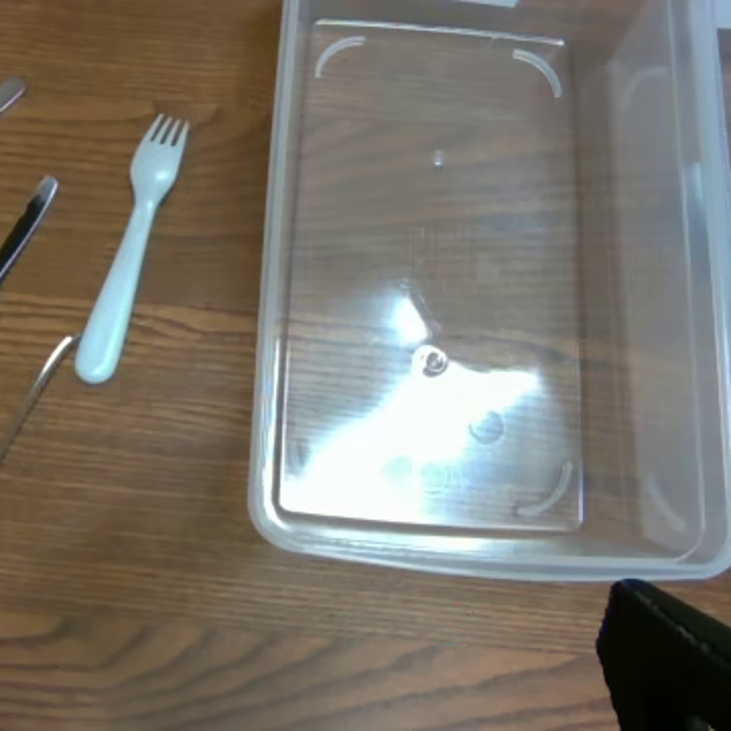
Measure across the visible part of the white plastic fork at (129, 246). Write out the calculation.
Physical size ≈ 15.9 cm
Endpoints: (88, 382), (170, 118)
Size in pixels = √((170 - 88)² + (382 - 118)²) = 276 px
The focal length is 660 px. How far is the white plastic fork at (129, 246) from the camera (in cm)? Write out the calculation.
Distance = focal length × physical size / size in pixels = 660 × 15.9 / 276 = 38.0 cm
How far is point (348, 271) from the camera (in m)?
0.364
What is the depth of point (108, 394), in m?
0.344
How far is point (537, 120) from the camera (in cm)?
38.9
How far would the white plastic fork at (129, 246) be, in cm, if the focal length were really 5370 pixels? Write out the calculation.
Distance = focal length × physical size / size in pixels = 5370 × 15.9 / 276 = 309.4 cm
